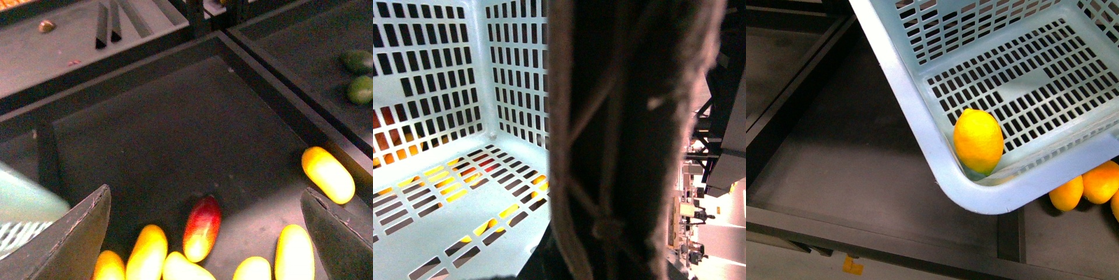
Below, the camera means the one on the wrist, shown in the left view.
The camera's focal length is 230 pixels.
In end-effector coordinates, the vertical delta from the gripper's pointing axis to the mango at pixel (x=203, y=226) is 10.3 in down.
Along where the gripper points, the separation between its tips and the mango at pixel (x=203, y=226) is 8.0 in.
